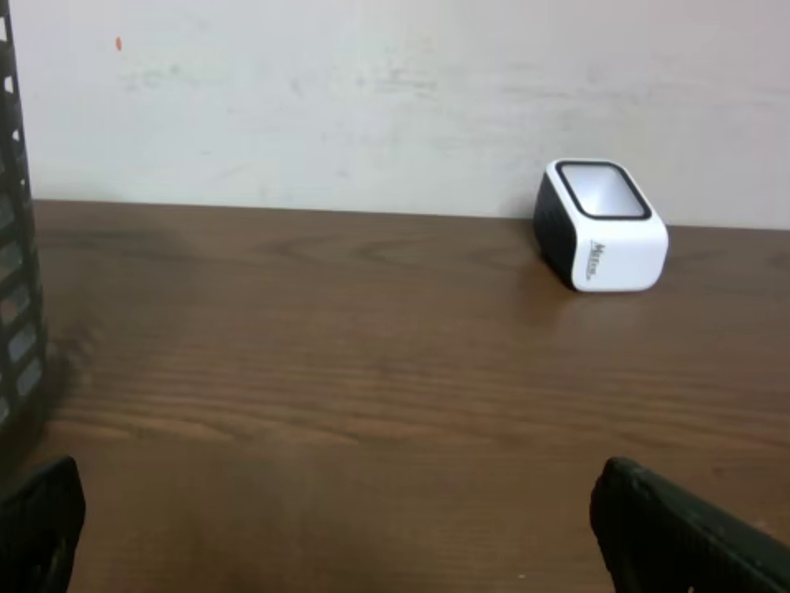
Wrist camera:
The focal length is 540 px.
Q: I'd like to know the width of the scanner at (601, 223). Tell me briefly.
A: The breadth of the scanner at (601, 223) is about 11.4 cm.
